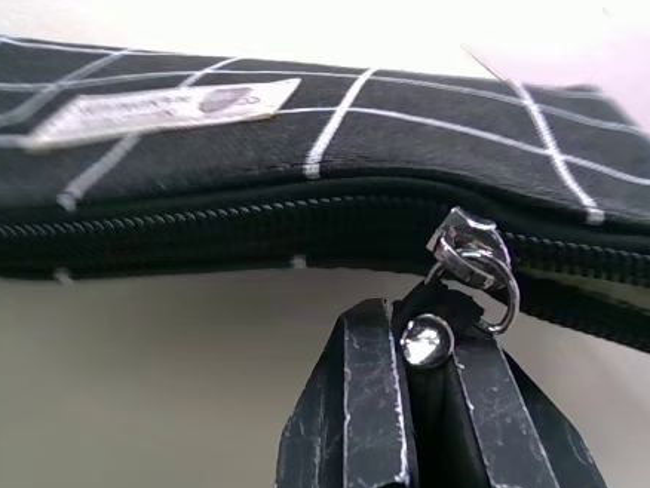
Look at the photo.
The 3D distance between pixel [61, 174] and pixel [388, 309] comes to 6.7 cm.
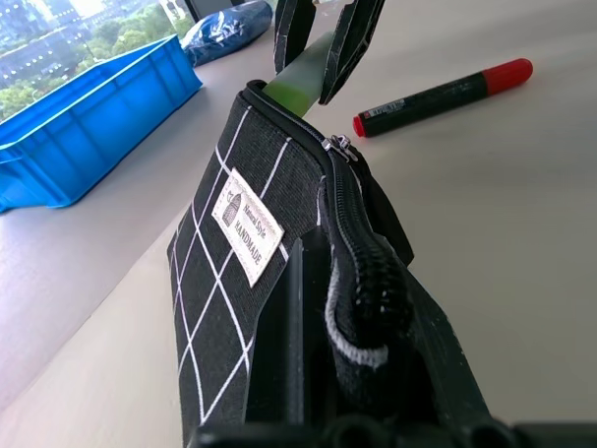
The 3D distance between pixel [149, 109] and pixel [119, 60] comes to 17.0 cm.
